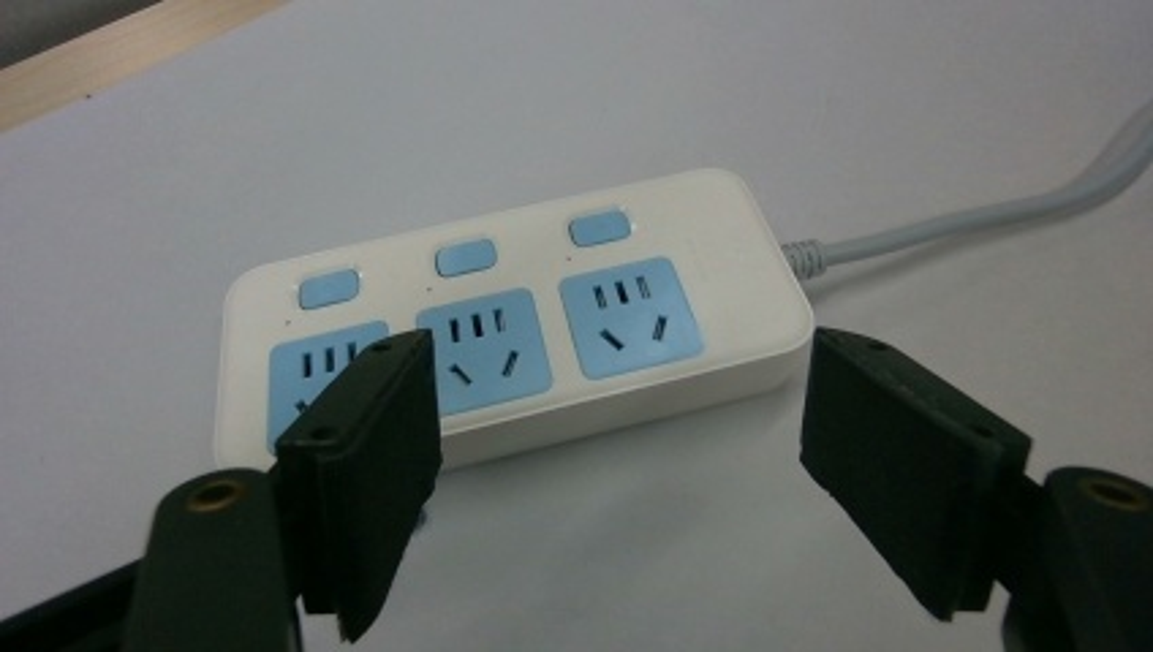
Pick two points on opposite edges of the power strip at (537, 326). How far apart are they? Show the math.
Actual span ≈ 16.6 cm
Edges: (218, 397), (789, 270)
Apparent span = √((789 - 218)² + (397 - 270)²) = 585 px
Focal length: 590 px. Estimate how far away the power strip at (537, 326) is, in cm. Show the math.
Depth = focal length · actual span / apparent span = 590 · 16.6 / 585 = 16.7 cm
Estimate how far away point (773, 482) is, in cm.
16.9
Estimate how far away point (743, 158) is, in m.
0.236
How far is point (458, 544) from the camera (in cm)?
16.5
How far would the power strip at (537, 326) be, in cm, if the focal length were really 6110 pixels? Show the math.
Depth = focal length · actual span / apparent span = 6110 · 16.6 / 585 = 173.4 cm
